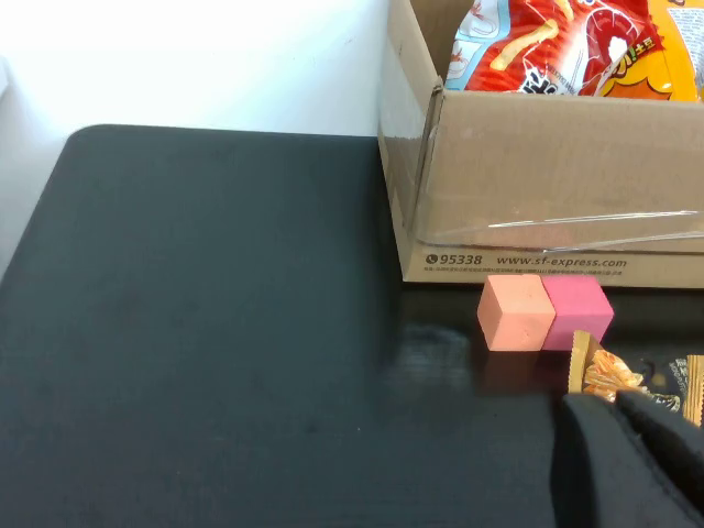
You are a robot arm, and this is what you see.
The orange block at <517, 312>: how wide? Use a full sentence.
Answer: Measured across, the orange block at <517, 312> comes to 2.0 in.
Give me the range from the camera to the orange block at <517, 312>. Use a full sentence.
Answer: The camera sees the orange block at <517, 312> at a depth of 16.5 in.
